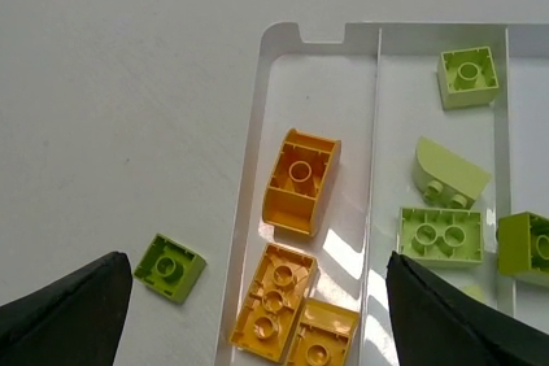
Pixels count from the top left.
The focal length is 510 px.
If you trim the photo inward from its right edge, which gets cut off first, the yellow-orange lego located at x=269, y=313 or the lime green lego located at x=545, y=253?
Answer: the lime green lego
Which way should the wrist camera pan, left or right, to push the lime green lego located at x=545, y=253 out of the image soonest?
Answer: left
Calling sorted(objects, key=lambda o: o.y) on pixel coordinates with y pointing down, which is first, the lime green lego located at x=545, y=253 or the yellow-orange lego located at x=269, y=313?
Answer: the lime green lego
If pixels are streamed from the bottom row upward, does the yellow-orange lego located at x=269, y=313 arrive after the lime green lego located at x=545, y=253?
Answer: no
